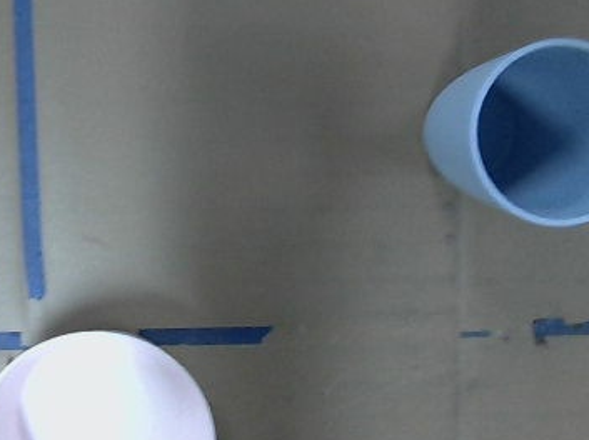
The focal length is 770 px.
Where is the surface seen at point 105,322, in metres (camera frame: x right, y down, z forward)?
(-0.104, 0.057, 0.425)

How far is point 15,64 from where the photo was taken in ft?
1.314

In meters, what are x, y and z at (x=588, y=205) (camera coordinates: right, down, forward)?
(0.127, -0.006, 0.342)

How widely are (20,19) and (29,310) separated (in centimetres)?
15.8

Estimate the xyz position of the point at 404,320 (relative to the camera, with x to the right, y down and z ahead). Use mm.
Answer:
(62, 57, 443)

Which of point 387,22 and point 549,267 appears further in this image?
point 549,267

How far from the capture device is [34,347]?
15.10 inches

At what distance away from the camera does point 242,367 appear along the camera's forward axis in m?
0.436

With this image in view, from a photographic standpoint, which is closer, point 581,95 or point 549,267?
point 581,95

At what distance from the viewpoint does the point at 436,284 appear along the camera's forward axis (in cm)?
44.2

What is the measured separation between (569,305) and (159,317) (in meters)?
0.233

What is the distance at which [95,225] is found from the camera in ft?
1.367

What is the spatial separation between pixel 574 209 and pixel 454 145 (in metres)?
0.059

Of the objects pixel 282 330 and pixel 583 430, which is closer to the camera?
pixel 282 330

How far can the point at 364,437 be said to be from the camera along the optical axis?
450mm

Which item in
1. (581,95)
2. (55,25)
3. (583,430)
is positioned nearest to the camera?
(581,95)

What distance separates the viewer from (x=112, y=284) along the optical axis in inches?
16.61

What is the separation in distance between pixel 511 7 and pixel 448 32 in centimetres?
3.8

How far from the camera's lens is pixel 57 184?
0.411 metres

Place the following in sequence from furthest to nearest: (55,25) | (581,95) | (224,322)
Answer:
(224,322) > (55,25) > (581,95)

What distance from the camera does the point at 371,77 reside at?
0.422 meters
